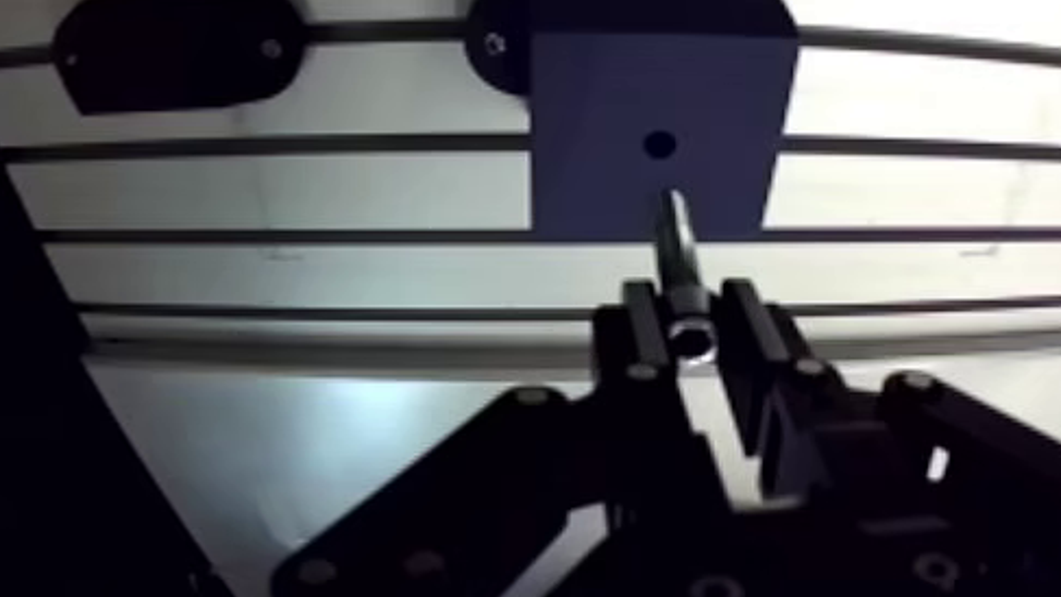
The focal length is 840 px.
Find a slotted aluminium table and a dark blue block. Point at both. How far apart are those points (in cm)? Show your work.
Slotted aluminium table: at (1059, 118), depth ≈ 31.6 cm
Dark blue block: at (661, 86), depth ≈ 22.8 cm
Gap in the image plane ≈ 19.7 cm
Depth gap = 31.6 − 22.8 = 8.8 cm
Distance = √(gap in the image plane² + depth gap²) = √(19.7² + 8.8²) = 21.6 cm
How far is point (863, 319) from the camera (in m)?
0.402
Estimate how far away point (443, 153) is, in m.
0.330
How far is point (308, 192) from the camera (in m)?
0.341
